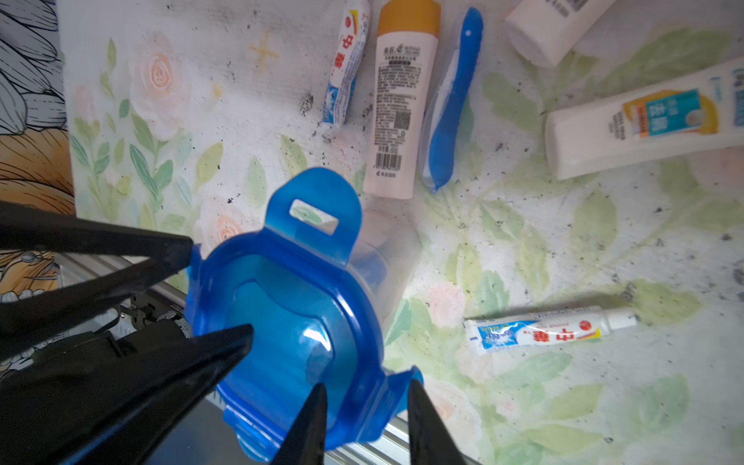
Q: To get the tool pointing straight at the blue lid @ <275, 279>, which way do I go and by how much (mm)? A rough figure will do. Just the number. Count left and up as positive.
A: 32, 36
Q: Check whether the white REPAND bottle @ <546, 26> lies right of the TCP.
A: yes
Q: Before approaching the tube @ <409, 18>, how far must I move horizontally and vertically to be lined up (mm)? A rough figure will do. Just the number. Use signs: + is left and up.
A: -27, 133
Q: How far forward is the white REPAND bottle @ <546, 26>, measured from the fingertips along where the gripper points (mm)? A rough figure will do. Just the number.
A: 115
Q: Tell me the along-axis distance from the gripper's tips to the blue lid @ <275, 279>. Use mm. A rough figure will do. Just the number.
A: 14
Q: The tube @ <409, 18> — depth (mm)? A rough figure will do. Just the number.
A: 167
